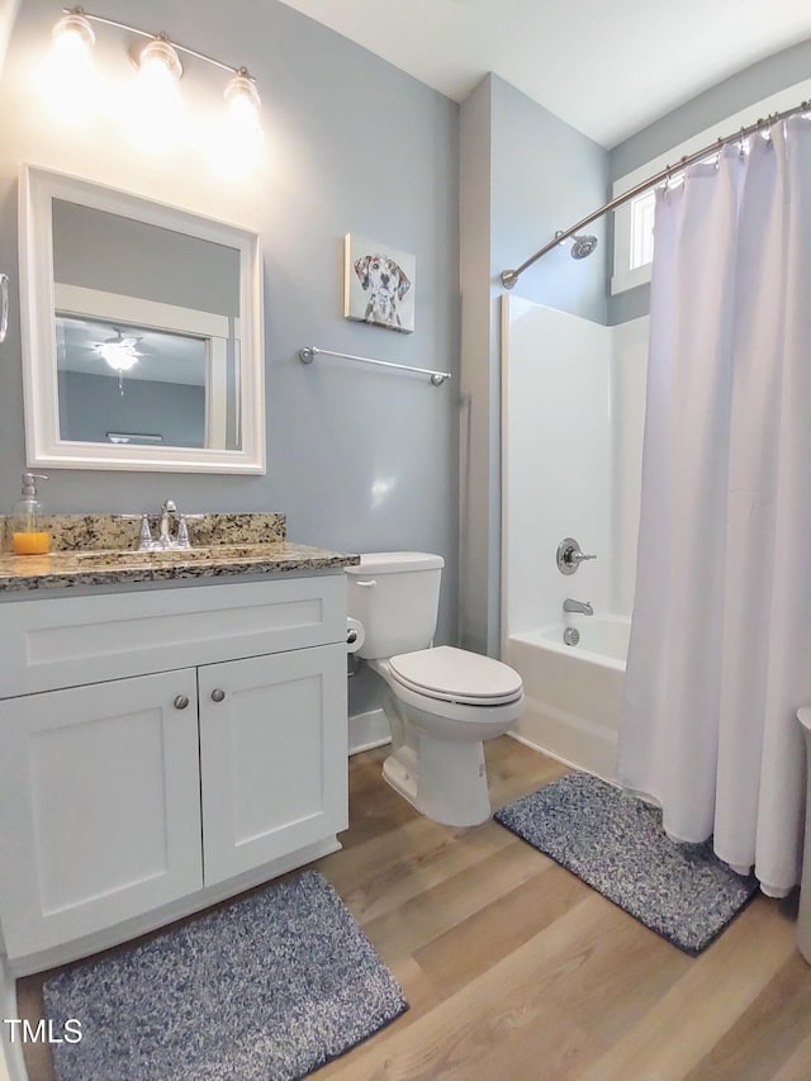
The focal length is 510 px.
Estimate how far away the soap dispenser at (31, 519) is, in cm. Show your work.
Opposite edges: (30, 472), (30, 556)
True span ~ 21.0 cm
Span in the image = 556 - 472 = 84 px
Distance from the camera = focal length * true span / span in the image = 510 * 21.0 / 84 = 127.5 cm
